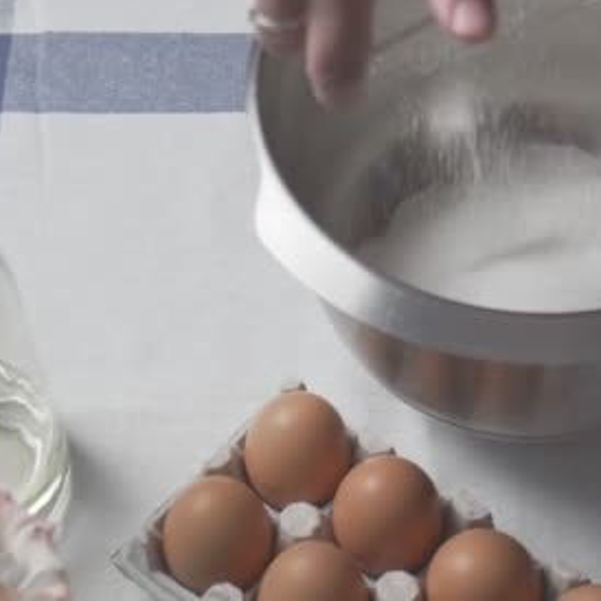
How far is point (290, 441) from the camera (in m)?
0.575
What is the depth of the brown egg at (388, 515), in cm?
55.9
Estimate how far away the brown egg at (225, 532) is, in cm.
55.1
